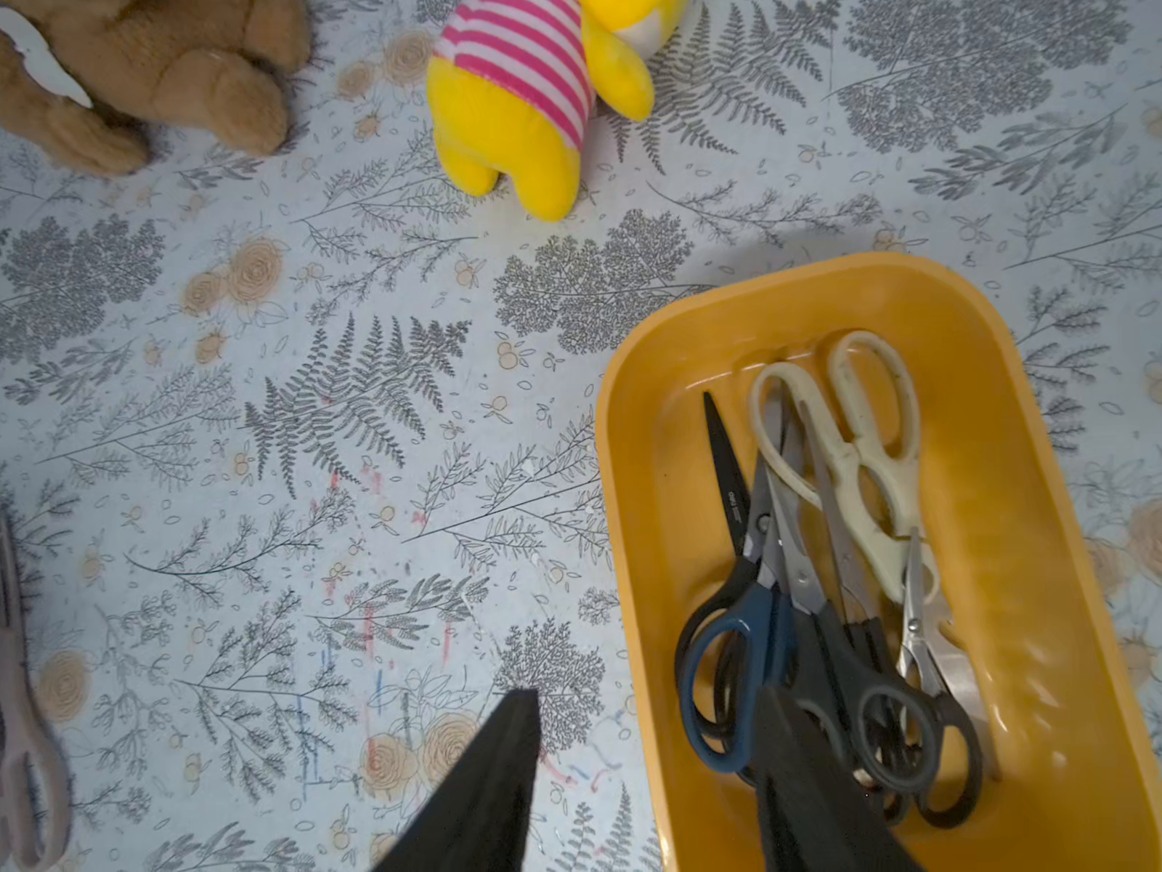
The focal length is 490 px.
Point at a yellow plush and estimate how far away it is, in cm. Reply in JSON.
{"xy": [523, 62], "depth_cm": 22.7}
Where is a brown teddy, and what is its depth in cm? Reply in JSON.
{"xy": [160, 59], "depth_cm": 30.0}
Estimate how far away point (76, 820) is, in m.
0.282
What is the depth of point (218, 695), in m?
0.281
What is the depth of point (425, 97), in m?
0.325
